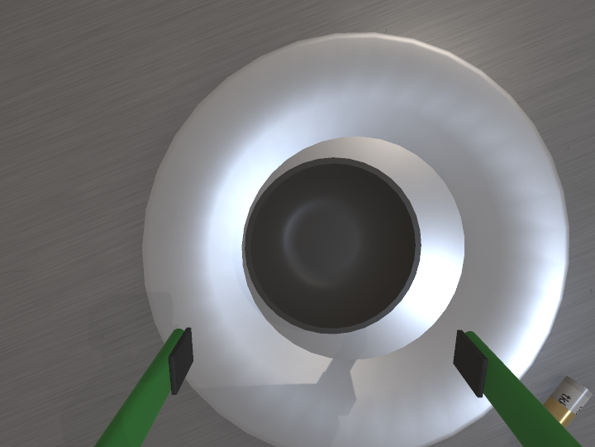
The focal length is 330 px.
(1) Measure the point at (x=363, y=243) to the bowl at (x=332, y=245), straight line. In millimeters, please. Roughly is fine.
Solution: Straight line: 18 millimeters.
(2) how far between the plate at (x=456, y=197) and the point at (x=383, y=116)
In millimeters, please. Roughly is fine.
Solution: roughly 64 millimeters
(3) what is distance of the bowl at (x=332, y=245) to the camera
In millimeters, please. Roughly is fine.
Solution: 189 millimeters or so.
